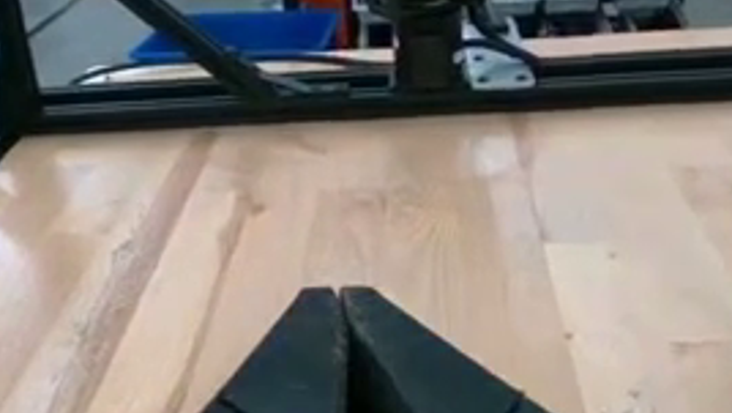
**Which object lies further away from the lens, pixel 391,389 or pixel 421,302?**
pixel 421,302

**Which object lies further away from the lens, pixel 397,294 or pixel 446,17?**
pixel 446,17

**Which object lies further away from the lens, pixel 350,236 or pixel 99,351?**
pixel 350,236

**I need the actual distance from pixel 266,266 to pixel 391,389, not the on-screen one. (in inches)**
approximately 18 inches

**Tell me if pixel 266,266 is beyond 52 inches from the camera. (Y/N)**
N

